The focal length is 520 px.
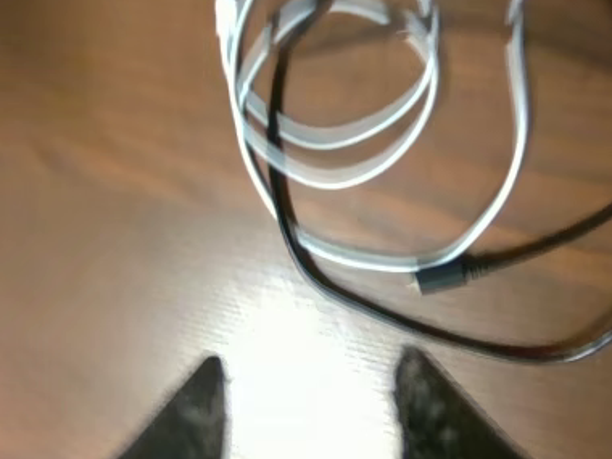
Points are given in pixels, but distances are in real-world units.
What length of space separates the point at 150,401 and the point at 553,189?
0.237 m

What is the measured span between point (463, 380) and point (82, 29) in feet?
0.838

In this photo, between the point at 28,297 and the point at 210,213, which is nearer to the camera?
the point at 210,213

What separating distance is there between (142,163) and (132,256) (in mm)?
51

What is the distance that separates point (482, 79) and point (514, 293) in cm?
9.5

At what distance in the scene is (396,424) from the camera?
263 mm

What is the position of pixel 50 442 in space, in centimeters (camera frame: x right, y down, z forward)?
(-15.7, 13.1, 32.3)

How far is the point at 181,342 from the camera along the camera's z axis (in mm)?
284

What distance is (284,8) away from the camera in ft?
0.766

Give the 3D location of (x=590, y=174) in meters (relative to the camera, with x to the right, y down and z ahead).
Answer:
(0.119, -0.023, 0.217)

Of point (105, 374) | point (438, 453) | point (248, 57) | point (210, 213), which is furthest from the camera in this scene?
point (105, 374)

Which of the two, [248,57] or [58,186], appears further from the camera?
[58,186]

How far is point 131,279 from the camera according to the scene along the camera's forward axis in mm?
284

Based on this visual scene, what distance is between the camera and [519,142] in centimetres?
22.1

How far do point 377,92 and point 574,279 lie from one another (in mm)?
118

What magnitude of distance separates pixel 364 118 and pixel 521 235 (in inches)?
3.39

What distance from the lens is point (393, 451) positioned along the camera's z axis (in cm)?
26.6

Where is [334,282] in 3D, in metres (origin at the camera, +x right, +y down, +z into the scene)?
(0.014, 0.026, 0.255)

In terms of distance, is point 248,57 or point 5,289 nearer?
point 248,57

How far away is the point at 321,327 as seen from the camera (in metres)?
0.262

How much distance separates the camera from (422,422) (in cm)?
7.8

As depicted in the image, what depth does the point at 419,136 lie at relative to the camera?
23.1cm

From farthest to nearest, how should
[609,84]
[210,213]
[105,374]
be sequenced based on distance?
[105,374] → [210,213] → [609,84]
